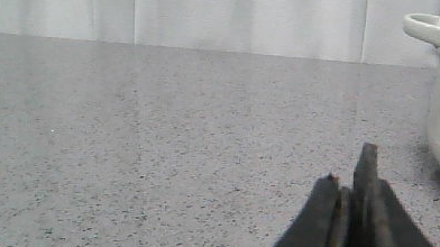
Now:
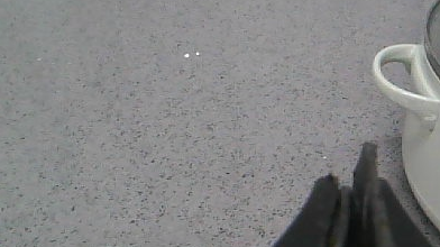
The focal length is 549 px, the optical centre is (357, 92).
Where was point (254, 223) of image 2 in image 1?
[271, 190]
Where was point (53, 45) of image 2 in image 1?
[78, 74]
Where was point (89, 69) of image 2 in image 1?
[111, 89]
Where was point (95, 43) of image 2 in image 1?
[120, 75]
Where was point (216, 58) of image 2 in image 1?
[236, 91]
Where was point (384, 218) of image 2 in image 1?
on the gripper
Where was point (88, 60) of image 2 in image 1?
[111, 84]
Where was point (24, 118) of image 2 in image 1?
[41, 112]
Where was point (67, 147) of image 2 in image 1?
[82, 131]
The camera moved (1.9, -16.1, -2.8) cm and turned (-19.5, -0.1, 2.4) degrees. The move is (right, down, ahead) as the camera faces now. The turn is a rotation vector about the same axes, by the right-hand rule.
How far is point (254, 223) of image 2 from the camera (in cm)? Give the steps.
In image 1: (271, 190)
Lens distortion: small
Without the rotation = (271, 190) rotated by (19.5, 0.1, -2.4) degrees = (272, 5)
Parallax in y = 5 - 223 = -218 px
Pixels from centre = 5 - 92 = -87 px
Depth = (focal length · move down - pixels from centre · move ahead) / parallax = (549 · (-16.1) - (-87) · (-2.8)) / (-218) = (-8838.9 - 243.6) / (-218) = -9082.5 / (-218) = 41.7 cm
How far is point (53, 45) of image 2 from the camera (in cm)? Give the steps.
In image 1: (78, 74)
Lens distortion: small
Without the rotation = (78, 74) rotated by (19.5, 0.1, -2.4) degrees = (55, -110)
Parallax in y = -110 - 45 = -155 px
Pixels from centre = -110 - 92 = -202 px
Depth = (focal length · move down - pixels from centre · move ahead) / parallax = (549 · (-16.1) - (-202) · (-2.8)) / (-155) = (-8838.9 - 565.6) / (-155) = -9404.5 / (-155) = 60.7 cm
